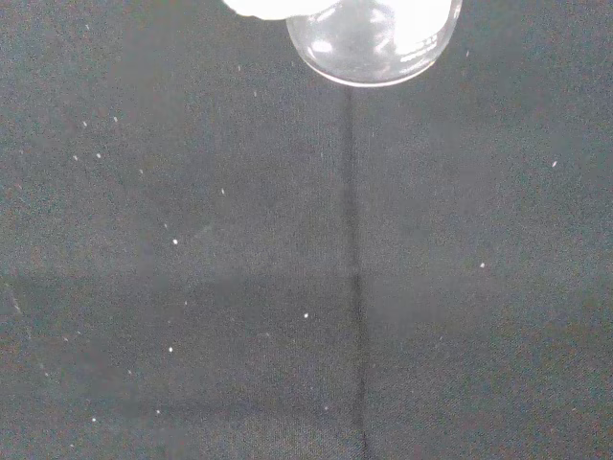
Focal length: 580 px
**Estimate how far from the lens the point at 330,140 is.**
The point at 330,140 sits 30.9 centimetres from the camera.

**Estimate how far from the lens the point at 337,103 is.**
The point at 337,103 sits 31.8 centimetres from the camera.

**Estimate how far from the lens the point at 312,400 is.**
The point at 312,400 sits 25.4 centimetres from the camera.

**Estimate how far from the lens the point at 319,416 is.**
The point at 319,416 sits 25.1 centimetres from the camera.

